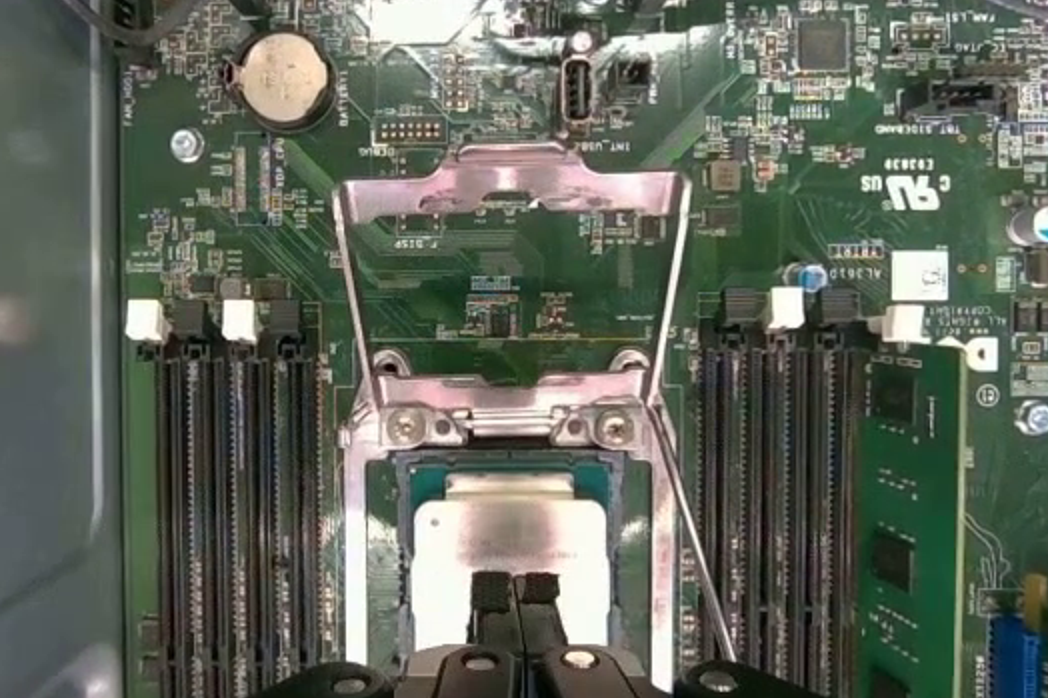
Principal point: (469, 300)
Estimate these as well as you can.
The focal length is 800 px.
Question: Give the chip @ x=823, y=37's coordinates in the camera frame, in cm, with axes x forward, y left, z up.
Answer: (18.0, -8.1, 6.0)

